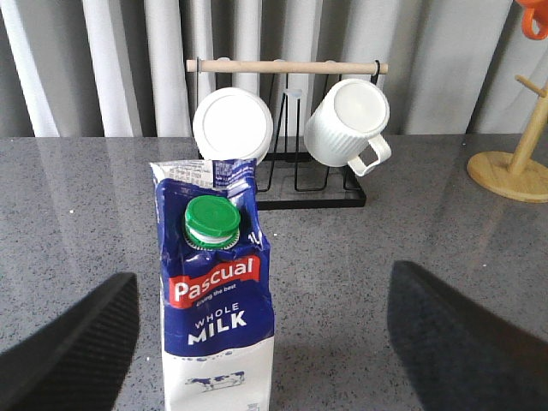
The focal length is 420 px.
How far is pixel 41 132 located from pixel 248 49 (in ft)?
1.16

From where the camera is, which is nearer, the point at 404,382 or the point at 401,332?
the point at 401,332

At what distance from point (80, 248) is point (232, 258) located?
0.31m

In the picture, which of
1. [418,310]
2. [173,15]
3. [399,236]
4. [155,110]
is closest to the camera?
[418,310]

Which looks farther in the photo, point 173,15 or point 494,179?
point 494,179

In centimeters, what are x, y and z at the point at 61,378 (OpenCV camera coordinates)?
(-3.5, 3.1, 6.9)

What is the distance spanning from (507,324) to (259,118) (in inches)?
15.28

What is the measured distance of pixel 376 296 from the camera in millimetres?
442

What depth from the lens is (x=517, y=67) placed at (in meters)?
0.71

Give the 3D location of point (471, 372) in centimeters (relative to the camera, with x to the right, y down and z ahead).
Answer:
(3.4, 3.2, 7.3)

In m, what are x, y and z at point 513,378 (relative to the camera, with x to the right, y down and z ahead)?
(0.036, 0.029, 0.064)

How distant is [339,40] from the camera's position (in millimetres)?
678

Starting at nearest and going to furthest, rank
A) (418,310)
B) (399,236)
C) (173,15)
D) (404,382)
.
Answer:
(418,310) < (404,382) < (399,236) < (173,15)

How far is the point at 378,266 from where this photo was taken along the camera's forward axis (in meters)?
0.48

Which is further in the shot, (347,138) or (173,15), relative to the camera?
(173,15)

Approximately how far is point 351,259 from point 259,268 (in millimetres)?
266

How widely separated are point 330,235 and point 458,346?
1.458 ft

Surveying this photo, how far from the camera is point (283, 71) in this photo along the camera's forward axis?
1.658 ft

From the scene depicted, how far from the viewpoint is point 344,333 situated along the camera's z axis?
401mm

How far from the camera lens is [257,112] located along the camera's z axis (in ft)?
1.47

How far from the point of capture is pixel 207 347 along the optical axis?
248 mm

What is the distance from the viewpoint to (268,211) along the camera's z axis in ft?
1.80

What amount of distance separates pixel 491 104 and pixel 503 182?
0.20m
